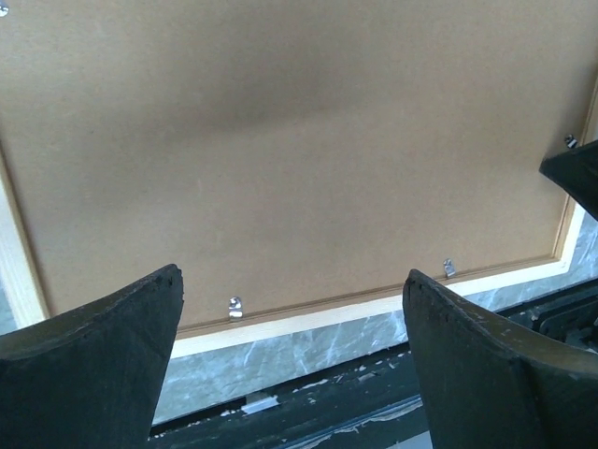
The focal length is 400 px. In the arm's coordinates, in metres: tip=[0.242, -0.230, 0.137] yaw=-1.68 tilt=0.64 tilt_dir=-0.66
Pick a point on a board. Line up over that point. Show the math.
Board: pixel (294, 147)
Spot straight below the gripper: (228, 190)
Offset right in the picture ≈ 0.044 m
Offset up in the picture ≈ 0.026 m
Picture right, in the arm's axes = (cos(yaw), sin(yaw)) = (cos(-1.68), sin(-1.68)) = (-0.109, -0.994)
Picture up, in the arm's axes = (-sin(yaw), cos(yaw)) = (0.994, -0.109)
Move = offset right * picture right + offset up * picture up = 0.044 * (-0.109, -0.994) + 0.026 * (0.994, -0.109) = (0.021, -0.047) m
New position = tip + move = (0.242, -0.230) + (0.021, -0.047) = (0.263, -0.277) m
Distance to move = sqrt(0.021^2 + (-0.047)^2) = 0.051 m
Lined up already (within 0.02 m)? 0.051 >= 0.02, so no
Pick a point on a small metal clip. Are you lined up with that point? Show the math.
Small metal clip: pixel (234, 308)
Spot straight below the gripper: (228, 190)
Offset right in the picture ≈ 0.000 m
Offset up in the picture ≈ -0.090 m
Picture right, in the arm's axes = (cos(yaw), sin(yaw)) = (cos(-1.68), sin(-1.68)) = (-0.109, -0.994)
Picture up, in the arm's axes = (-sin(yaw), cos(yaw)) = (0.994, -0.109)
Move = offset right * picture right + offset up * picture up = 0.000 * (-0.109, -0.994) + (-0.090) * (0.994, -0.109) = (-0.089, 0.010) m
New position = tip + move = (0.242, -0.230) + (-0.089, 0.010) = (0.153, -0.220) m
Distance to move = sqrt((-0.089)^2 + 0.010^2) = 0.090 m
Lined up (within 0.02 m)? 0.090 >= 0.02, so no
